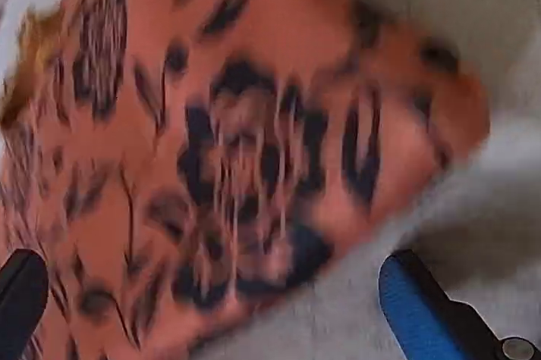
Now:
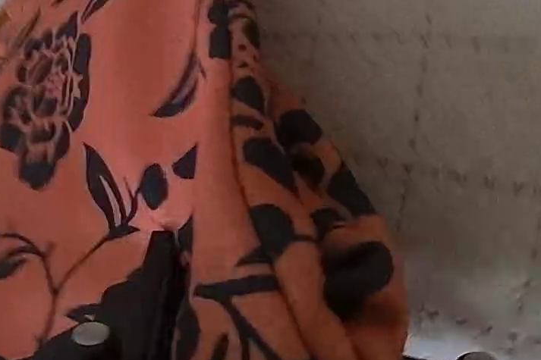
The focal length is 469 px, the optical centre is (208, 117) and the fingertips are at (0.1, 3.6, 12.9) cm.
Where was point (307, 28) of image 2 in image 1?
out of view
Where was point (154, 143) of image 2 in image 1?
[183, 30]
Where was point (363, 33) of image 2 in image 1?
out of view
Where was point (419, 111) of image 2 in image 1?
out of view
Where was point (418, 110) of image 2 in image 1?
out of view
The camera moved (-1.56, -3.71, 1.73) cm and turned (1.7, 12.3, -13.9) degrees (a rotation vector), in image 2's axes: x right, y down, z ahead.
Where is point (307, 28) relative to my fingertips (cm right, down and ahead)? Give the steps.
In image 1: out of view, so can't triangulate
Estimated depth ≈ 14.9 cm
Right of the camera = (x − centre x) × depth / focal length = (307 − 208) × 14.9 / 469 = 3.1 cm
Down from the camera = (y − centre y) × depth / focal length = (28 − 117) × 14.9 / 469 = -2.8 cm
Offset = (right, down, depth) − fingertips = (3.1, -2.8, 14.9) − (0.1, 3.6, 12.9) = (3.0, -6.4, 2.0) cm
Between the fingers? no
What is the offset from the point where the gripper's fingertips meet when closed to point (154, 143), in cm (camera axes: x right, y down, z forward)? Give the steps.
In image 1: (183, 30)
Lens distortion: small
Corrected for the turn = (183, 30) rotated by (-1.7, -12.3, 13.9) degrees = (102, 26)
Shift in y = 26 − 143 = -117 px
Pixels from centre = 26 − 117 = -91 px
Depth = (focal length × move down − pixels from centre × move ahead) / shift = (469 × (-3.71) − (-91) × 1.73) / (-117) = (-1739.99 − (-157.43)) / (-117) = -1582.56 / (-117) = 13.5 cm
Right of the camera = (x − centre x) × depth / focal length = (154 − 208) × 13.5 / 469 = -1.6 cm
Down from the camera = (y − centre y) × depth / focal length = (143 − 117) × 13.5 / 469 = 0.7 cm
Offset = (right, down, depth) − fingertips = (-1.6, 0.7, 13.5) − (0.1, 3.6, 12.9) = (-1.7, -2.9, 0.6) cm
Between the fingers? no
